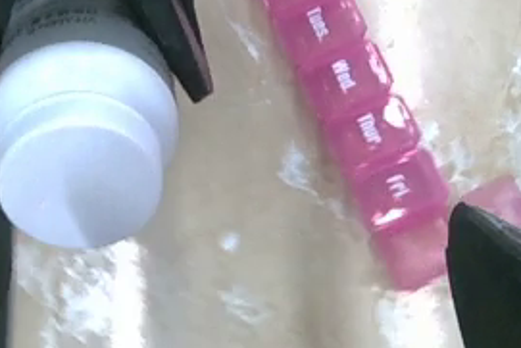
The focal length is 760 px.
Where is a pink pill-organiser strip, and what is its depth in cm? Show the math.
Position in the image: (398, 187)
Edges: (312, 109), (389, 72)
Apparent size = sqrt((389 - 312)**2 + (109 - 72)**2) = 85 px
Actual size ~ 3.9 cm
Depth = focal length * actual size / apparent size = 760 * 3.9 / 85 = 34.9 cm
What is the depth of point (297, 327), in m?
0.35
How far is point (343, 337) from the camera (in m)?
0.35
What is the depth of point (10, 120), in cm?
18.2
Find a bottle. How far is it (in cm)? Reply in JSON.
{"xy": [83, 112], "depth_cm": 17.2}
